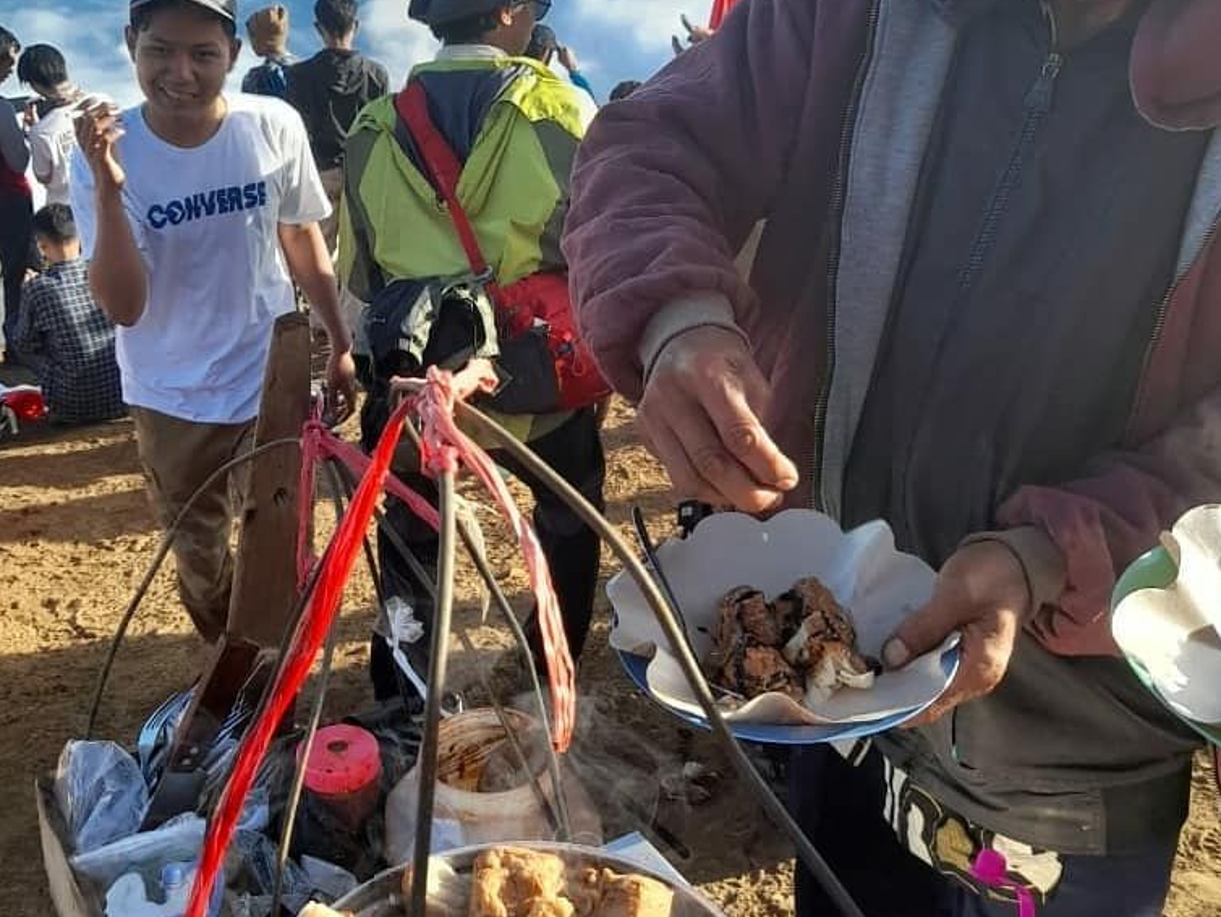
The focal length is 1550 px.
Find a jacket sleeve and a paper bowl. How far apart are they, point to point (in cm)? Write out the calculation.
Jacket sleeve: at (690, 170), depth ≈ 112.7 cm
Paper bowl: at (774, 572), depth ≈ 114.7 cm
Gap across the image ≈ 29.9 cm
Depth gap = 114.7 - 112.7 = 2.0 cm
Distance = √(gap across the image² + depth gap²) = √(29.9² + 2.0²) = 30.0 cm
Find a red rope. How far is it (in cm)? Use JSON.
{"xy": [246, 765], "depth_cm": 83.2}
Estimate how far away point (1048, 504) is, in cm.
97.8
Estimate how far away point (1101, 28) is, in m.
1.006
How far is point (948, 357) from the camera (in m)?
1.052
